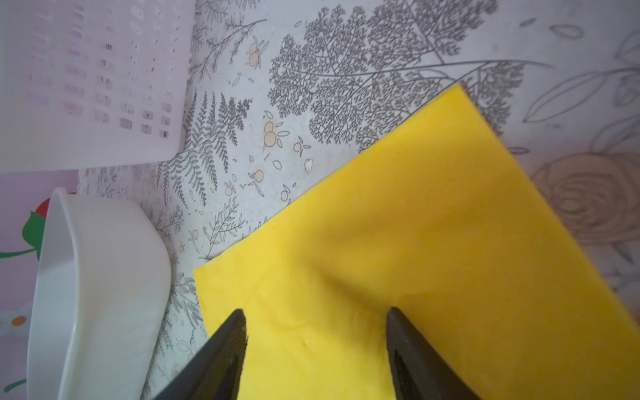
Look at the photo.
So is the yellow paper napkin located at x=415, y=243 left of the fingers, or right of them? The lateral correction needed for the yellow paper napkin located at x=415, y=243 is to the right.
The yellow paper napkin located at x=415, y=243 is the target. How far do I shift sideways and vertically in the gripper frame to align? In the gripper's frame, pointing the fingers straight at the yellow paper napkin located at x=415, y=243 calls for a shift of 42 millimetres to the right and 30 millimetres up.
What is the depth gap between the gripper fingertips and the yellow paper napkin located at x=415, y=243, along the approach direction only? Along where the gripper points, the separation between its tips and the yellow paper napkin located at x=415, y=243 is 11 millimetres.
